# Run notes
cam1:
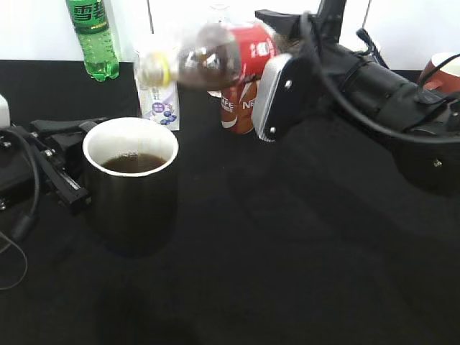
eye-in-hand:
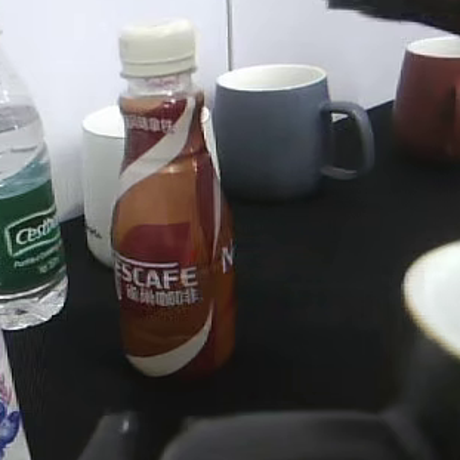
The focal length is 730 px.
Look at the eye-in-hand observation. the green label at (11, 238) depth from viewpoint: 37 cm
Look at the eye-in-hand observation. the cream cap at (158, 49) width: 2 cm
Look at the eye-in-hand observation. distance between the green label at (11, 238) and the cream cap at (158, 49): 13 cm
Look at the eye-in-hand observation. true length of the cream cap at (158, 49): 3 cm
